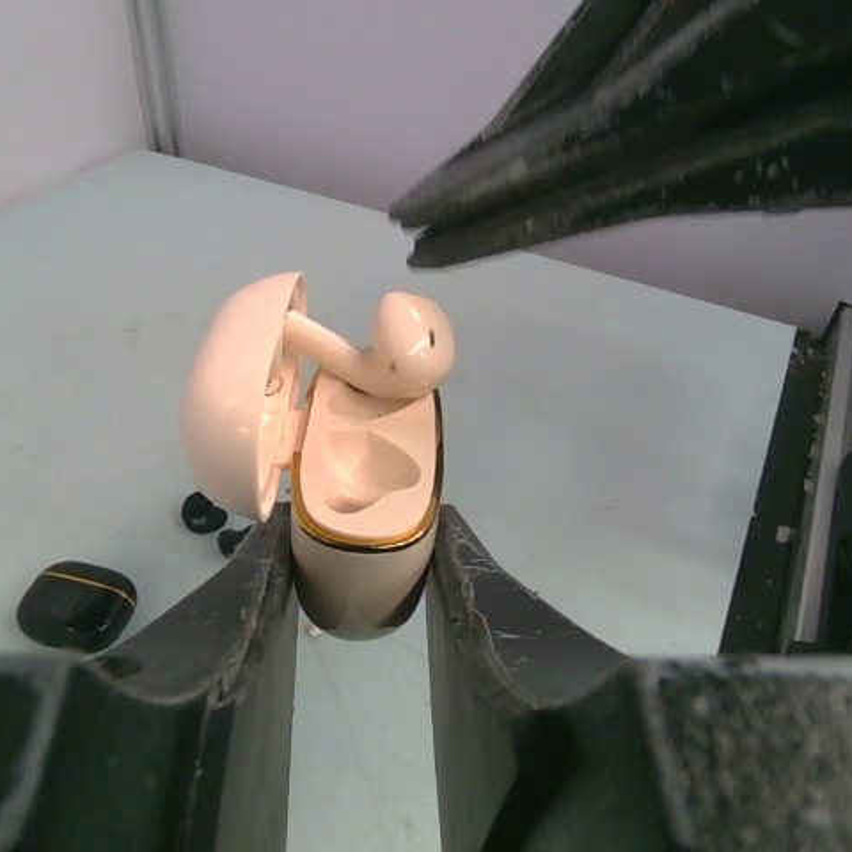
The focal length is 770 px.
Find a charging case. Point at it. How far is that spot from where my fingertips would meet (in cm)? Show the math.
Where the fingertips would meet: pixel (370, 518), depth ≈ 14.9 cm
Charging case: pixel (354, 442), depth ≈ 12.0 cm
Ahead = object depth - fingertip depth = 12.0 - 14.9 = -2.9 cm
Right of the fingertips ≈ -0.2 cm
Down from the fingertips ≈ -1.5 cm
Straight-line distance = sqrt(ahead^2 + right^2 + down^2) = sqrt((-2.9)^2 + (-0.2)^2 + (-1.5)^2) = 3.3 cm
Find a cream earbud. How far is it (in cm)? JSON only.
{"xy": [396, 371], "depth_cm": 12.4}
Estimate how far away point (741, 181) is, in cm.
11.7
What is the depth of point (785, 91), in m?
0.109
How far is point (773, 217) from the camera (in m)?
0.637
